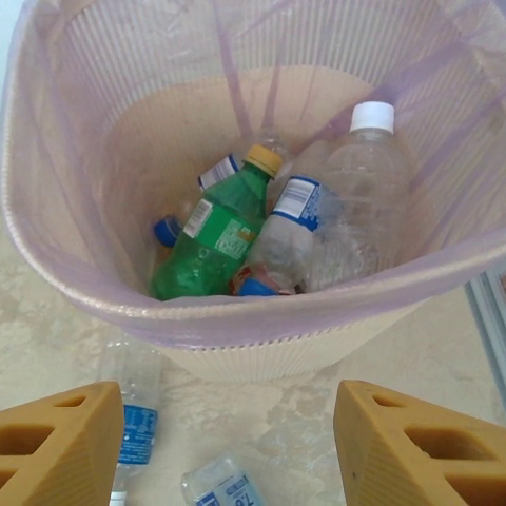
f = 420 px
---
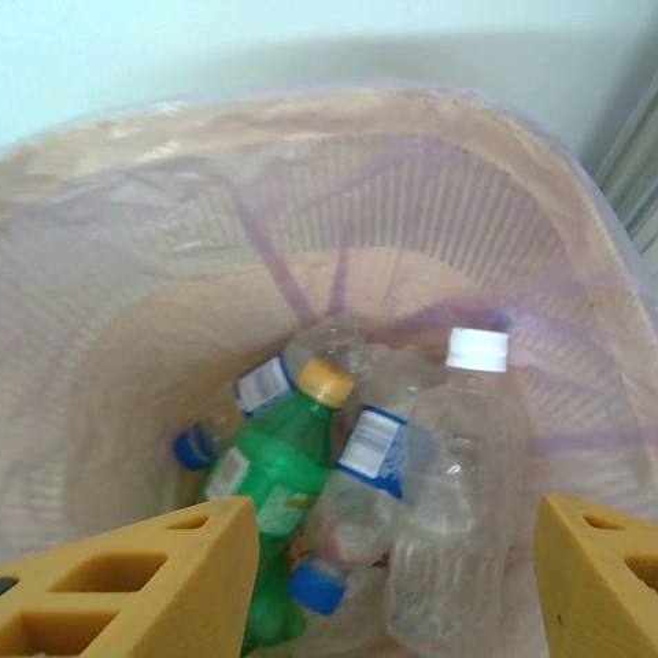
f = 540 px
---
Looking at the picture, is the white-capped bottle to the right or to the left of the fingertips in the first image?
Left.
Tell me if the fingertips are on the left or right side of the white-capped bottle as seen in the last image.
Left.
